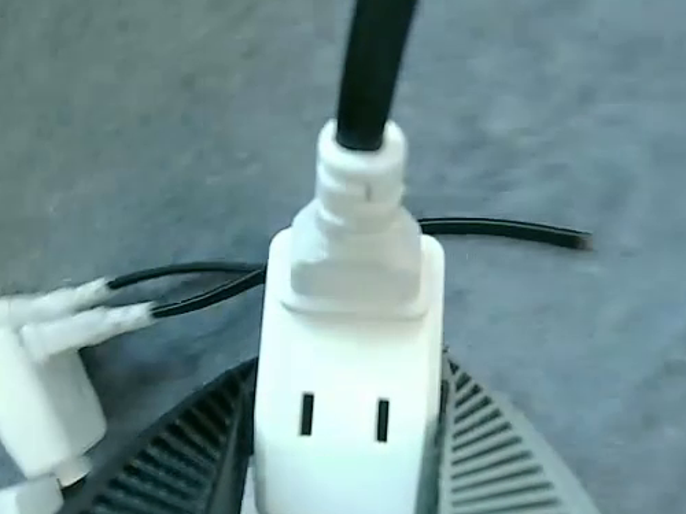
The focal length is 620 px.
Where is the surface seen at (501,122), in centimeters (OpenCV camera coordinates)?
(4.3, -3.6, 17.3)

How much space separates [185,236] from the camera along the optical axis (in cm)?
21.8

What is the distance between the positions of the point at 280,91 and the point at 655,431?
0.475 ft

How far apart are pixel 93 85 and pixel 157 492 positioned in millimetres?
189

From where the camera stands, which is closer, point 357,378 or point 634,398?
point 357,378

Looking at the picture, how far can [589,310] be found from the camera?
16.5cm

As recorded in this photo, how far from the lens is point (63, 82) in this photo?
0.240m

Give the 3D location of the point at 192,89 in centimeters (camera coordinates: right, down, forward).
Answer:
(-5.2, -5.8, 21.5)

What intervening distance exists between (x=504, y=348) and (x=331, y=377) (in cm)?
8.2

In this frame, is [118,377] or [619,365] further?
[118,377]

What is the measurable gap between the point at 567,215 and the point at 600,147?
0.019 meters

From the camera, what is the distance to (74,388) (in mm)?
222

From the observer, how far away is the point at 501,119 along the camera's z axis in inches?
6.81

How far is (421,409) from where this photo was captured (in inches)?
4.16

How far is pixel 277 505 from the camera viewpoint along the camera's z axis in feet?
0.348

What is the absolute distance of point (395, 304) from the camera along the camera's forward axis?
10.5 centimetres

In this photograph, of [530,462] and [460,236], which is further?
[460,236]
